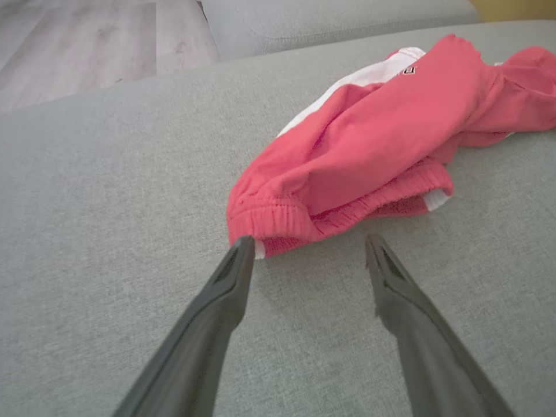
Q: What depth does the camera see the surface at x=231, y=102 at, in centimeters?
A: It's about 30.2 cm away.
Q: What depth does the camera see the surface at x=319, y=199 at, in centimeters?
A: It's about 14.9 cm away.
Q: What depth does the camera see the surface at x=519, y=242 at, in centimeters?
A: It's about 17.6 cm away.
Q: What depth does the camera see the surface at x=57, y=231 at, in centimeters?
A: It's about 21.8 cm away.
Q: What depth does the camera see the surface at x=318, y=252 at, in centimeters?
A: It's about 18.4 cm away.
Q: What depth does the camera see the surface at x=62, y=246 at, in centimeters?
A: It's about 20.8 cm away.
